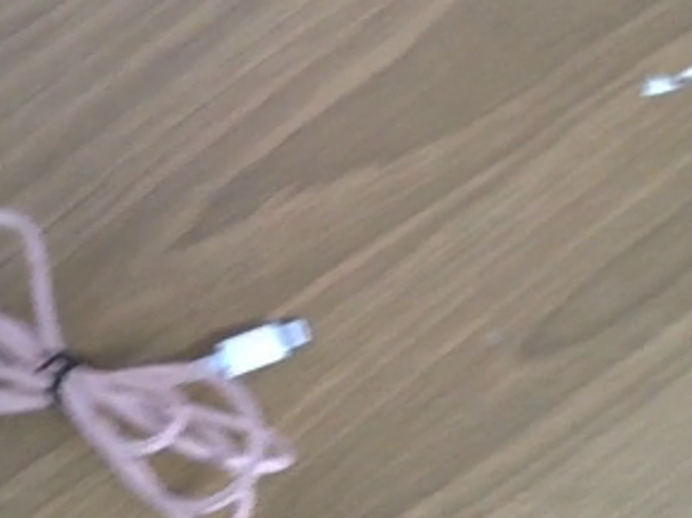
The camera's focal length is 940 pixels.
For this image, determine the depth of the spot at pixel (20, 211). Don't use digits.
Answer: twenty-three centimetres
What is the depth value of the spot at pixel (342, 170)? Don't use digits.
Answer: twenty-four centimetres
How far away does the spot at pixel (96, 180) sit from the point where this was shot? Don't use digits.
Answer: twenty-three centimetres
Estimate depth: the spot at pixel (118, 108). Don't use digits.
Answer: twenty-four centimetres
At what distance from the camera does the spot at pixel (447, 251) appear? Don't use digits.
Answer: twenty-three centimetres
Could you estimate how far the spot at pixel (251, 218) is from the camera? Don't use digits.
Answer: twenty-three centimetres
